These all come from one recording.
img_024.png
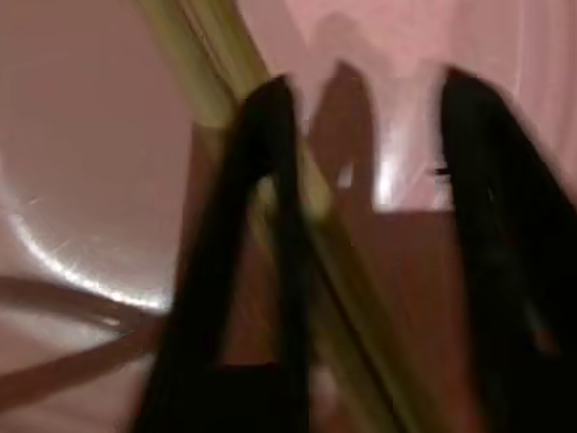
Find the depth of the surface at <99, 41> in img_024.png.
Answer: 17.1 centimetres, roughly.
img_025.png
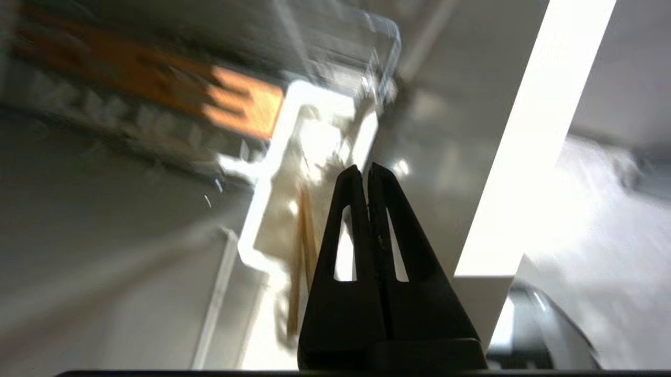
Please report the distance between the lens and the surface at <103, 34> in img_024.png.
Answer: I'd estimate 17.1 centimetres.
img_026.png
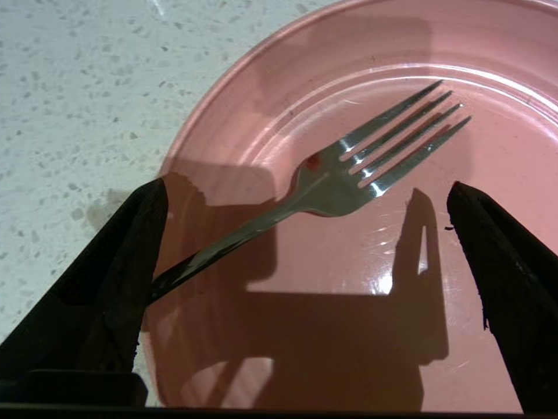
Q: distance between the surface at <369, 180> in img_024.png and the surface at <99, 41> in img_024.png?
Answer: My estimate is 6.2 centimetres.
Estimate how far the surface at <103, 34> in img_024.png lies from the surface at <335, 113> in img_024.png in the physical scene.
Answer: I get 5.0 centimetres.
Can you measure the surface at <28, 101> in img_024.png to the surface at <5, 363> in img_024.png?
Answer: I'd say 5.1 centimetres.
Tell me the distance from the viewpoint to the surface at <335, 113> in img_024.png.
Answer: The depth is 17.5 centimetres.
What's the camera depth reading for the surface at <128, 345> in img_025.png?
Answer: Roughly 27.4 centimetres from the viewpoint.
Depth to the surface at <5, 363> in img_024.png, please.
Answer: Maybe 17.0 centimetres.
